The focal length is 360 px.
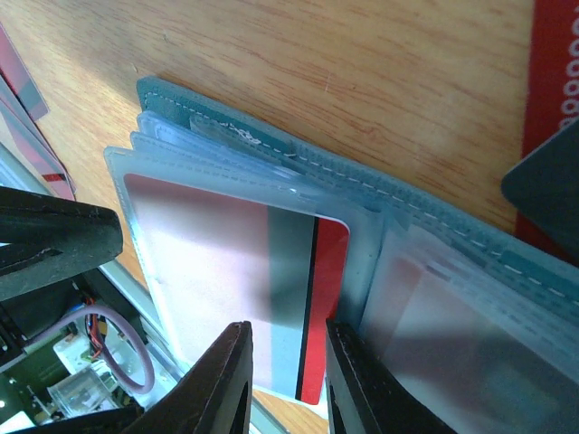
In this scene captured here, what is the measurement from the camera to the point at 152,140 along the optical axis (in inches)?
3.34

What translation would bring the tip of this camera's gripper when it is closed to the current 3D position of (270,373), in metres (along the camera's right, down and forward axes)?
(-0.006, 0.019, 0.023)

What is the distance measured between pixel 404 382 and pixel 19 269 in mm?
97

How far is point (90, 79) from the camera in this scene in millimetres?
132

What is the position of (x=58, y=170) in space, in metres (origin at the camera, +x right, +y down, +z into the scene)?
(-0.151, -0.029, 0.233)

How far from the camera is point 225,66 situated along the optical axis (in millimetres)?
81

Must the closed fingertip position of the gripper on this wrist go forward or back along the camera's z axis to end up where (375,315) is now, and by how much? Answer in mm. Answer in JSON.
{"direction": "back", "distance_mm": 19}

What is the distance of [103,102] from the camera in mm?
135

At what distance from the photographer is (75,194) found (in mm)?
238

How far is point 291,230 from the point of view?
75mm

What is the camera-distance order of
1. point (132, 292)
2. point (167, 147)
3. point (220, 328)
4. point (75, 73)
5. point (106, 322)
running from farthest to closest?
point (106, 322)
point (132, 292)
point (75, 73)
point (220, 328)
point (167, 147)

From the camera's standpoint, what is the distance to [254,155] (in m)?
0.080

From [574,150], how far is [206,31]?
7.2 centimetres

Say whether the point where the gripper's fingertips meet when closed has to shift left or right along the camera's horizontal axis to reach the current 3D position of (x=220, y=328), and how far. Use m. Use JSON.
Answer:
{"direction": "left", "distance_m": 0.021}

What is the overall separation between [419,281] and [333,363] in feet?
0.107

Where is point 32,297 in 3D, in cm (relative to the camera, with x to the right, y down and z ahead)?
(-20.8, 6.8, 28.8)

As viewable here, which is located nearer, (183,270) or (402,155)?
(402,155)

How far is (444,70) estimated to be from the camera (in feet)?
0.167

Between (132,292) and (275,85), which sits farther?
(132,292)

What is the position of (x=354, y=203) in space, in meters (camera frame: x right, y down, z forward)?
(0.013, -0.002, 0.066)

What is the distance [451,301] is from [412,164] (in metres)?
0.024

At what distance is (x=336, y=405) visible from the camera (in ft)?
0.280

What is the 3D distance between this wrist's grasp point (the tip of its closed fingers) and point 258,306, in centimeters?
1.2

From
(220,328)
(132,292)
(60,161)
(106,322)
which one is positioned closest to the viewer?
(220,328)

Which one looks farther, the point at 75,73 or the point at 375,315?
the point at 75,73

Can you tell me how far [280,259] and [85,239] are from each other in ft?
0.170
